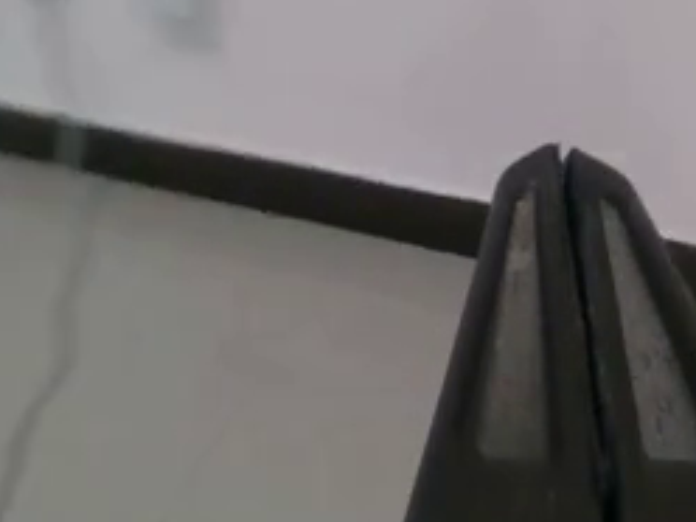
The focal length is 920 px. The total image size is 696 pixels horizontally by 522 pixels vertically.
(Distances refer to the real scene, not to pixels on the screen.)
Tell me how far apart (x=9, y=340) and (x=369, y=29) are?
1.325ft

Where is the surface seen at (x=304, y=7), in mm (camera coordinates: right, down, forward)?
(-36, -214, 774)

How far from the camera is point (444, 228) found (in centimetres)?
84.2

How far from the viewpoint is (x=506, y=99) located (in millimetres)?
754

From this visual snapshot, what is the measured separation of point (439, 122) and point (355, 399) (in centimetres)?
24.8

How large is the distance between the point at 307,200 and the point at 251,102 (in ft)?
0.344

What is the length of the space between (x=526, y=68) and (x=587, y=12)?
0.234 ft

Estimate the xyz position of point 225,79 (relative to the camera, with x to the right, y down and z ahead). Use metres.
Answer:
(-0.109, -0.166, 0.850)

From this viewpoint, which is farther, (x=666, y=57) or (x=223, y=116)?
(x=223, y=116)

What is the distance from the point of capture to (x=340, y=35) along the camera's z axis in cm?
77.7

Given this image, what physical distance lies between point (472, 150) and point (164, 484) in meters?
0.367

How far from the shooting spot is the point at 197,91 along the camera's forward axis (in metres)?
0.869

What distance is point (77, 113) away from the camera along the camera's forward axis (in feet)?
3.095

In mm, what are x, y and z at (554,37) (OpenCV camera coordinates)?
(163, -178, 705)

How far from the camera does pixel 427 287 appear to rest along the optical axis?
2.680 ft

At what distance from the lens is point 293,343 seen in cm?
79.3

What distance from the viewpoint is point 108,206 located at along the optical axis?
93.1 centimetres

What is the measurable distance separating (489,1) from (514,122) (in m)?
0.108

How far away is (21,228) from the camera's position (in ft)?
3.039
